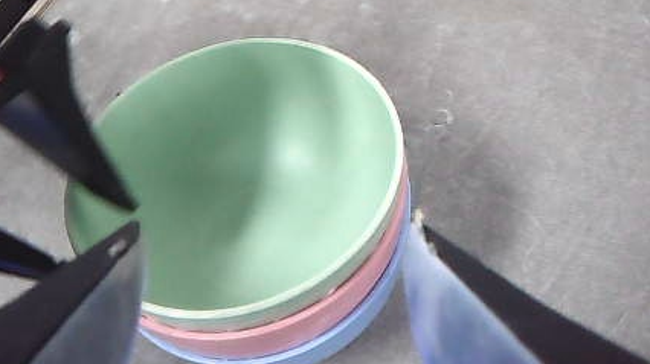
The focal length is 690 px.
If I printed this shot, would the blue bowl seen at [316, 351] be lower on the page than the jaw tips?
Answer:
Yes.
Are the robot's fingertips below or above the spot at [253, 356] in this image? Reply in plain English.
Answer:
In the image, the robot's fingertips are above the spot at [253, 356].
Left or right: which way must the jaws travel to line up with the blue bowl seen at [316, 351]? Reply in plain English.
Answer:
In this image, the blue bowl seen at [316, 351] sits on the gripper's right.
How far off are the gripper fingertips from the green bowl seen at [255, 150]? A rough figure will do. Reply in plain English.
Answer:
Straight-line range from the fingertips to the green bowl seen at [255, 150]: 22 cm.
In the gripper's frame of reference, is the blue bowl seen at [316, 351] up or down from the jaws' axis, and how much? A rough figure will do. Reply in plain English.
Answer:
The up/down offset of the blue bowl seen at [316, 351] from the tool axis, in the gripper frame, is 11 cm down.
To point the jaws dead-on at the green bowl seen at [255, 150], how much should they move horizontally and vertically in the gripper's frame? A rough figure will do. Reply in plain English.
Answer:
Aligning the claw with the green bowl seen at [255, 150] in the gripper's own frame takes 1 cm left and 7 cm down.
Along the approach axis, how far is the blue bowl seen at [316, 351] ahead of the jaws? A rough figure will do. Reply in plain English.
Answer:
The forward offset of the blue bowl seen at [316, 351] from the gripper's fingertips along the gripper's pointing direction is 10 cm.
